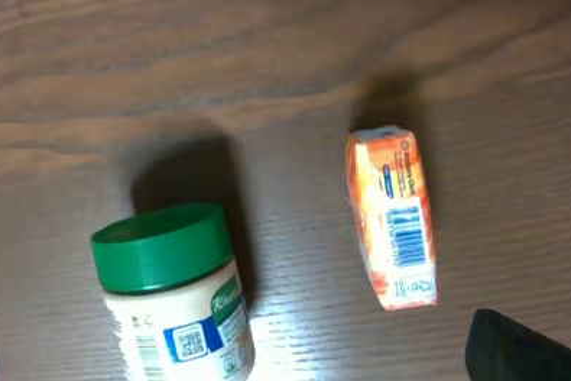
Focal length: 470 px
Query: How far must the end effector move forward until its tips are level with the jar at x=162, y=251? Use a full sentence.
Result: The jar at x=162, y=251 lies ahead of the gripper tips, along the gripper axis, by 0.099 m.
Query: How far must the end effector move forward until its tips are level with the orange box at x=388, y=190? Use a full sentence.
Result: The orange box at x=388, y=190 lies ahead of the gripper tips, along the gripper axis, by 0.102 m.
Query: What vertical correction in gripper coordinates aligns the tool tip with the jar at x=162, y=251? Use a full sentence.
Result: In the gripper's own frame, the vertical correction needed to align with the jar at x=162, y=251 is 0.036 m down.
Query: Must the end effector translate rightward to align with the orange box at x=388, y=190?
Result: yes
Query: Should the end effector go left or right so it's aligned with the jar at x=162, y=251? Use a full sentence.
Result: Aligning the TCP with the jar at x=162, y=251 requires a shift to the left.
